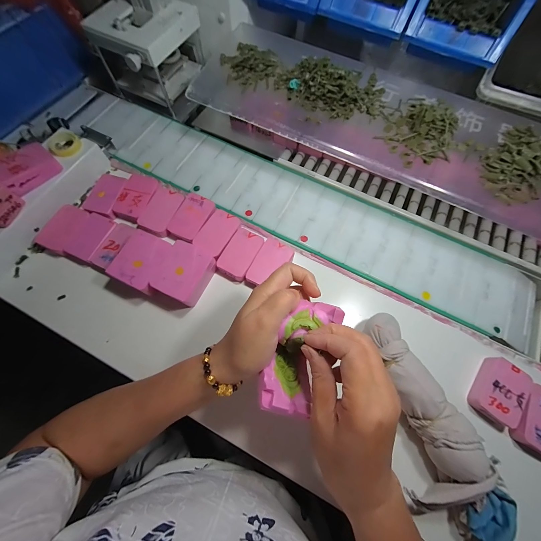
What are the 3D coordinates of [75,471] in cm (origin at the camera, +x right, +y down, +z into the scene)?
(-18.2, 18.8, 22.8)

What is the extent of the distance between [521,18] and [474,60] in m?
0.05

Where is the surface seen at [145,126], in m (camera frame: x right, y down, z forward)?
(-0.222, -0.256, 0.434)

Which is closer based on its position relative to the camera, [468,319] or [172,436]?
[468,319]

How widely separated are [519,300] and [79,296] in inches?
24.26

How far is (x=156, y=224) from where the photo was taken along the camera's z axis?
14.06 inches

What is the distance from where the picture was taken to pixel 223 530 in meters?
0.20

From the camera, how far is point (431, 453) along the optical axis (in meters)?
0.26

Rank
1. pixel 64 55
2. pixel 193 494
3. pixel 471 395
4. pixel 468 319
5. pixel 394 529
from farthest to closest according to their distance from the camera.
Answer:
pixel 64 55 > pixel 468 319 > pixel 471 395 > pixel 193 494 > pixel 394 529

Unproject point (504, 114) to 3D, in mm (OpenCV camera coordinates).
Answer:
(319, -212, 333)

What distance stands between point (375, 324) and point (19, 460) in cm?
36.5

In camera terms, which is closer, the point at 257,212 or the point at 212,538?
the point at 212,538

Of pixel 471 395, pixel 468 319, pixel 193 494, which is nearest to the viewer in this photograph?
pixel 193 494

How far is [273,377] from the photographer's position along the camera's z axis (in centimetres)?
22.1

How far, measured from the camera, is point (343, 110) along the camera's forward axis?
32.1 centimetres

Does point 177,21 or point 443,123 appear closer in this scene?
point 443,123

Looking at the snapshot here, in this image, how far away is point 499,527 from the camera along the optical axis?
23.7 centimetres

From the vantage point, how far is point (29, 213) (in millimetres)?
339

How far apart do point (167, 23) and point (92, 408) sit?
0.54m

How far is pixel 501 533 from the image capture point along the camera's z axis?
234 millimetres

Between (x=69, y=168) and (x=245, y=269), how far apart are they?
30.1 cm

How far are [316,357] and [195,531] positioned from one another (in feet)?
0.52

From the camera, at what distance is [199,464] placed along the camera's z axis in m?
0.30
